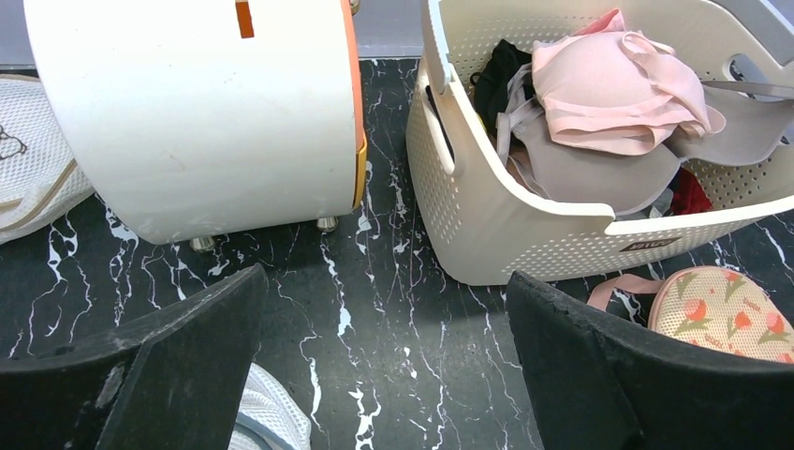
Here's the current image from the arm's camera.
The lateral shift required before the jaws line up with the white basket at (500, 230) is 85 mm right.
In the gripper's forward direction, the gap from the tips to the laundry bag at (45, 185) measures 187 mm.
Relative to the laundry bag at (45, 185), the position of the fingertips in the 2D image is lower.
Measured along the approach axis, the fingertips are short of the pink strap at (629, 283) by 163 mm.
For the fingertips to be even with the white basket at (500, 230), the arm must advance 115 mm.
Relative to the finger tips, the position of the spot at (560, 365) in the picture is lower.
